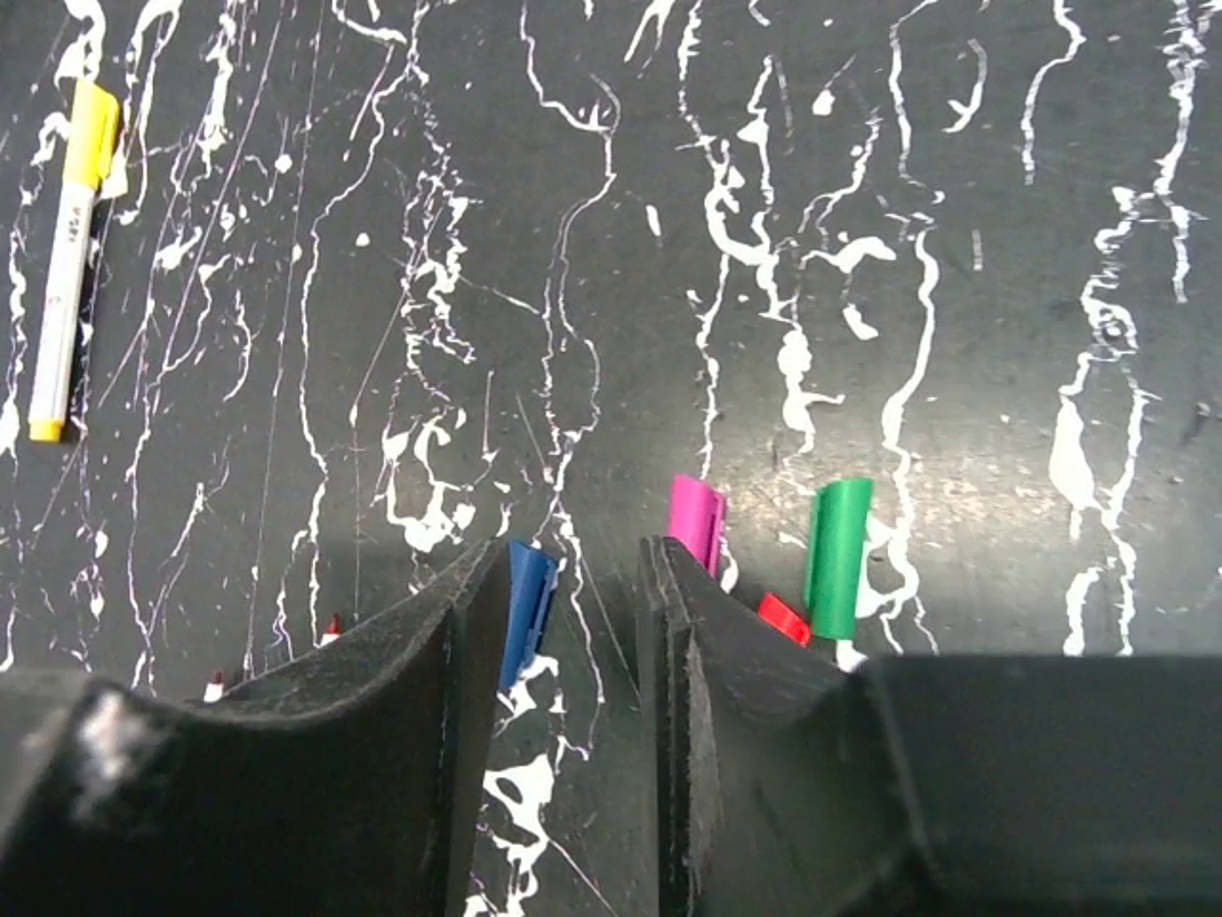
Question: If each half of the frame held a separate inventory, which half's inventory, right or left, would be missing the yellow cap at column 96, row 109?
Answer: right

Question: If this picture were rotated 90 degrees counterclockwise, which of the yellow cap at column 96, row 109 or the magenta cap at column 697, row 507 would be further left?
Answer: the yellow cap

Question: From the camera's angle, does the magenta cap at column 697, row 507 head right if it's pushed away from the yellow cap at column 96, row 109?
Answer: yes

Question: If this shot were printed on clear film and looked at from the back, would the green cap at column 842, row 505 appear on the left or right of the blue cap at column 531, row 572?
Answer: left

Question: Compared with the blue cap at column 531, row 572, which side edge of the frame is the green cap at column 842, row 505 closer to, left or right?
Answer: right

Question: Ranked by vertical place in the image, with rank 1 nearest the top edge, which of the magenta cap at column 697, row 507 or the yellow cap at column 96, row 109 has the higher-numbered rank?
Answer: the magenta cap

